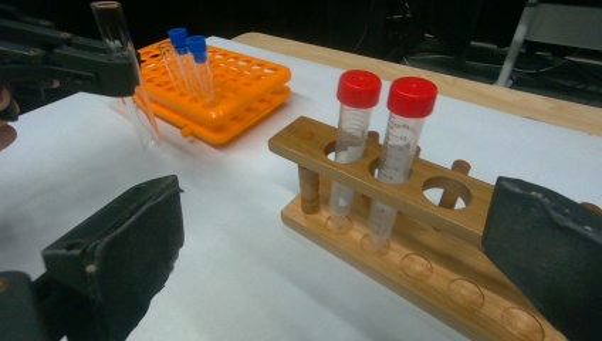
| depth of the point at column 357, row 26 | 148.7 centimetres |
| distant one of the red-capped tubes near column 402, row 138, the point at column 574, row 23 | the point at column 574, row 23 |
